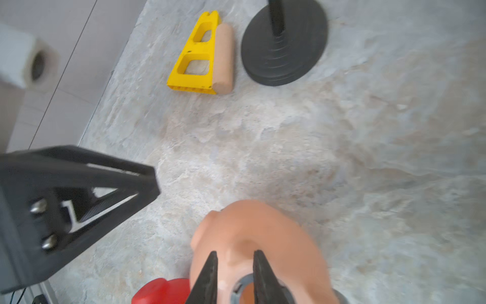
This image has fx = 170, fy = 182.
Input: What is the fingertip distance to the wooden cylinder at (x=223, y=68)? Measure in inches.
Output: 9.1
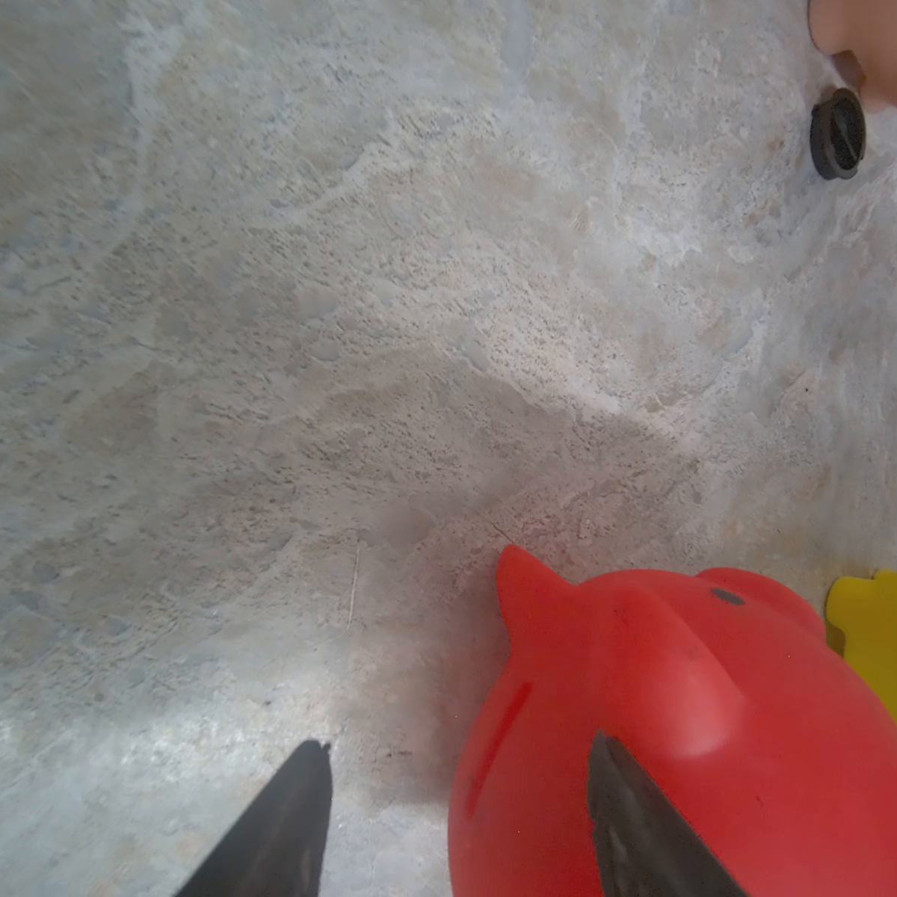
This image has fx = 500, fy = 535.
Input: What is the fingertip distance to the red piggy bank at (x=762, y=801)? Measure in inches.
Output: 2.2
